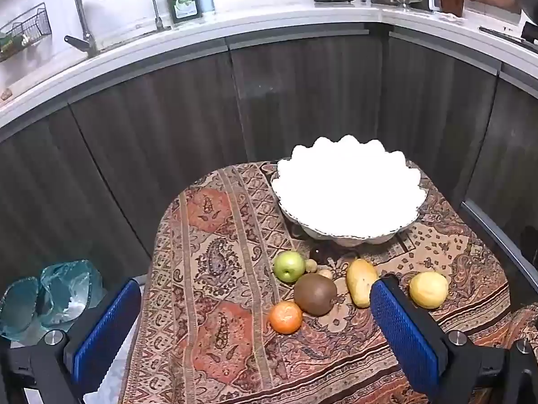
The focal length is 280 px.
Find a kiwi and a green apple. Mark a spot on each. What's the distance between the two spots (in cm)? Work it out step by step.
Kiwi: pixel (314, 291), depth ≈ 35.5 cm
Green apple: pixel (289, 265), depth ≈ 39.9 cm
Difference in the image plane ≈ 4.1 cm
Depth difference = 39.9 - 35.5 = 4.4 cm
Straight-line distance = sqrt(difference in the image plane^2 + depth difference^2) = sqrt(4.1^2 + 4.4^2) = 6.0 cm
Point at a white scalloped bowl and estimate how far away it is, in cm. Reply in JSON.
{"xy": [352, 193], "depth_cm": 53.8}
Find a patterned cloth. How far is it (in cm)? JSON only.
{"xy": [224, 397], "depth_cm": 29.1}
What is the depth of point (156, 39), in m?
0.49
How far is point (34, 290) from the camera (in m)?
0.70
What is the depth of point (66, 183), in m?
0.63
